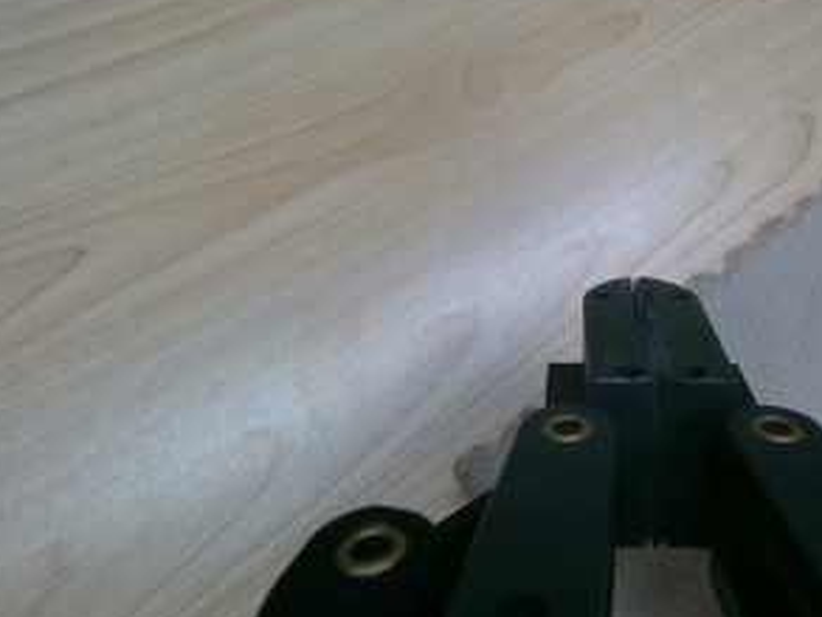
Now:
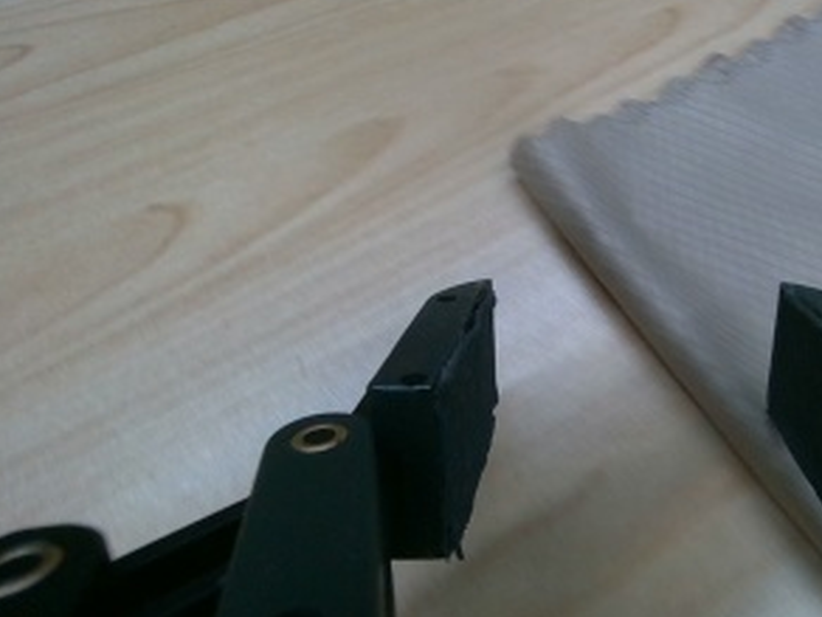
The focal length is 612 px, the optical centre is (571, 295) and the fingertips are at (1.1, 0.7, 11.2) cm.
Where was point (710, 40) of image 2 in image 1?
[762, 197]
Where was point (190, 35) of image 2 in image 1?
[250, 221]
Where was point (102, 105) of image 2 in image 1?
[174, 314]
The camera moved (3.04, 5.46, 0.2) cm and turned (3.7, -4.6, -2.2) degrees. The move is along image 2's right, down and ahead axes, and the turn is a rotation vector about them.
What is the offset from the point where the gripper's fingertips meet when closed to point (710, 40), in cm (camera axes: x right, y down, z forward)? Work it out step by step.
Match in image 1: (762, 197)
Lens distortion: small
Without the rotation = (762, 197) rotated by (-3.7, 4.6, 2.2) degrees = (819, 243)
Disparity in y = 243 - 40 = 203 px
Pixels from centre = 243 - 295 = -52 px
Depth = (focal length * move down - pixels from centre * move ahead) / disparity = (612 * 5.46 - (-52) * 0.2) / 203 = (3341.52 - (-10.4)) / 203 = 3351.92 / 203 = 16.5 cm
Right of the camera = (x - centre x) * depth / focal length = (710 - 571) * 16.5 / 612 = 3.7 cm
Down from the camera = (y - centre y) * depth / focal length = (40 - 295) * 16.5 / 612 = -6.9 cm
Offset = (right, down, depth) - fingertips = (3.7, -6.9, 16.5) - (1.1, 0.7, 11.2) = (2.6, -7.6, 5.3) cm
Between the fingers? no
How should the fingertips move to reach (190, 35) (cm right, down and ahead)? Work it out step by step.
Match in image 1: (250, 221)
Lens distortion: small
Without the rotation = (250, 221) rotated by (-3.7, 4.6, 2.2) degrees = (314, 252)
Disparity in y = 252 - 35 = 217 px
Pixels from centre = 252 - 295 = -43 px
Depth = (focal length * move down - pixels from centre * move ahead) / disparity = (612 * 5.46 - (-43) * 0.2) / 217 = (3341.52 - (-8.6)) / 217 = 3350.12 / 217 = 15.4 cm
Right of the camera = (x - centre x) * depth / focal length = (190 - 571) * 15.4 / 612 = -9.6 cm
Down from the camera = (y - centre y) * depth / focal length = (35 - 295) * 15.4 / 612 = -6.5 cm
Offset = (right, down, depth) - fingertips = (-9.6, -6.5, 15.4) - (1.1, 0.7, 11.2) = (-10.7, -7.2, 4.2) cm
Between the fingers? no
